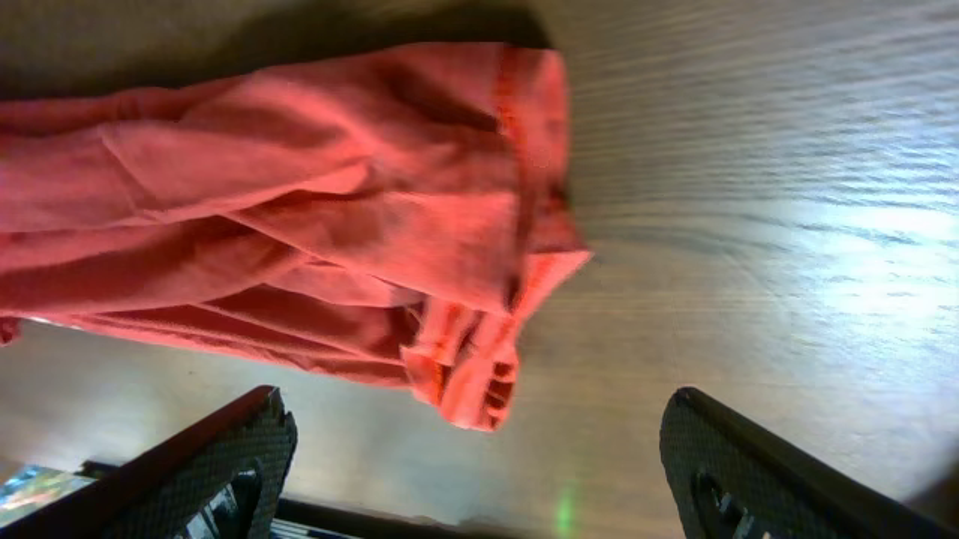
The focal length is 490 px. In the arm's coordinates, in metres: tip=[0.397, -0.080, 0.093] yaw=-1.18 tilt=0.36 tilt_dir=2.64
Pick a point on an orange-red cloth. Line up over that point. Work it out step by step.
Orange-red cloth: pixel (297, 216)
Going straight down, the gripper lands at: (552, 210)
Gap right in the image ~ -0.091 m
Gap up in the image ~ -0.008 m
Image right, in the arm's axes = (cos(yaw), sin(yaw)) = (cos(-1.18), sin(-1.18)) = (0.381, -0.925)
Image up, in the arm's axes = (-sin(yaw), cos(yaw)) = (0.925, 0.381)
Move = gap right * image right + gap up * image up = -0.091 * (0.381, -0.925) + (-0.008) * (0.925, 0.381) = (-0.042, 0.081) m
New position = tip + move = (0.397, -0.080) + (-0.042, 0.081) = (0.355, 0.001) m
Distance to move = sqrt((-0.042)**2 + 0.081**2) = 0.091 m
Already lined up (within 0.02 m)? 0.091 >= 0.02, so no
